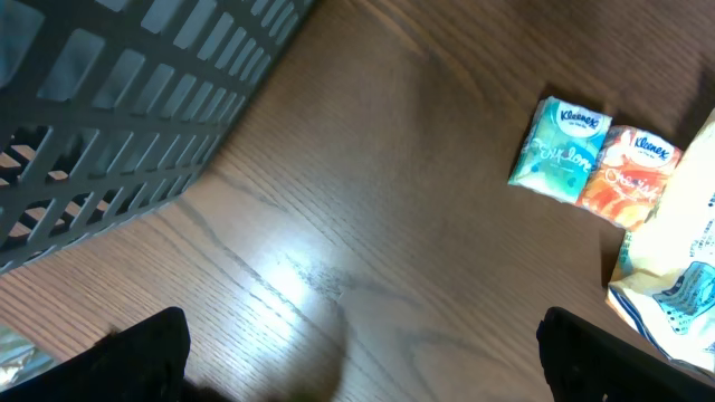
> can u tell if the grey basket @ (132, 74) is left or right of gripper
It's left for the grey basket @ (132, 74).
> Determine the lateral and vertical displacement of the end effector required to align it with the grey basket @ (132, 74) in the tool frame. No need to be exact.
You'd move 10 cm to the left and 5 cm up.
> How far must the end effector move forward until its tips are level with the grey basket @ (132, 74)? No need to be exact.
9 cm in the pointing direction.
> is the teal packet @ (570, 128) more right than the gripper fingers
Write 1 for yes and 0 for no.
1
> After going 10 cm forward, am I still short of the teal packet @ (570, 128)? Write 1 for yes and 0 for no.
1
